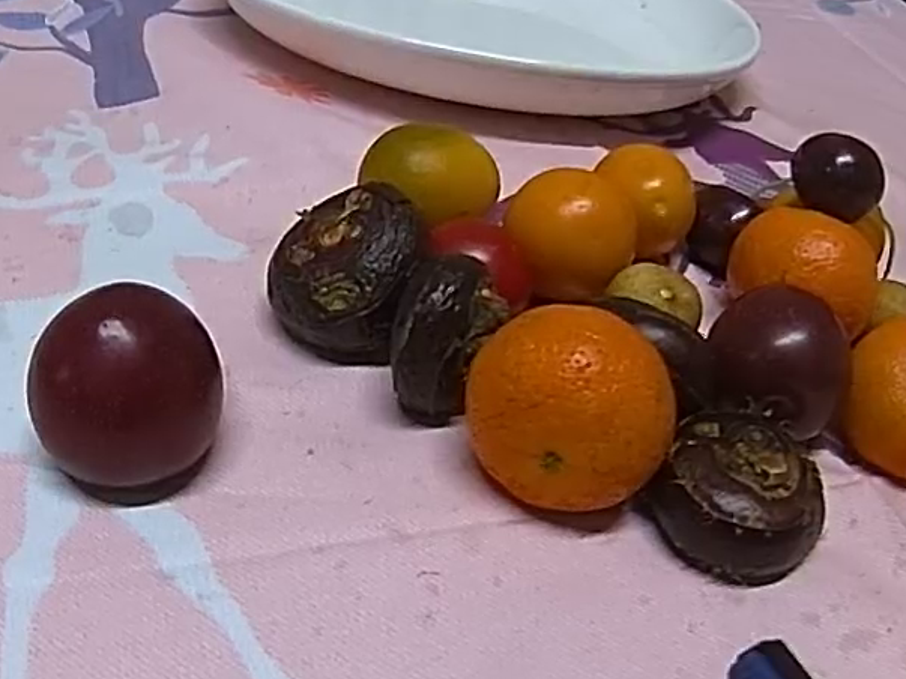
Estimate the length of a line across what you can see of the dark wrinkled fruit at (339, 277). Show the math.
Real size ≈ 4.4 cm
Opposite edges: (315, 352), (370, 184)
Size in pixels = √((370 - 315)² + (352 - 184)²) = 177 px
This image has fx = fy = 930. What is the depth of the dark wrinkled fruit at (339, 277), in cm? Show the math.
Distance from the camera = focal length · real size / size in pixels = 930 · 4.4 / 177 = 23.1 cm
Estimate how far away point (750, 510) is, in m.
0.175
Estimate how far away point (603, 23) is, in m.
0.432
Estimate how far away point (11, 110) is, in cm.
31.3
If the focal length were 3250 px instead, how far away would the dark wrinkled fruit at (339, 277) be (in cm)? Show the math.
Distance from the camera = focal length · real size / size in pixels = 3250 · 4.4 / 177 = 80.8 cm
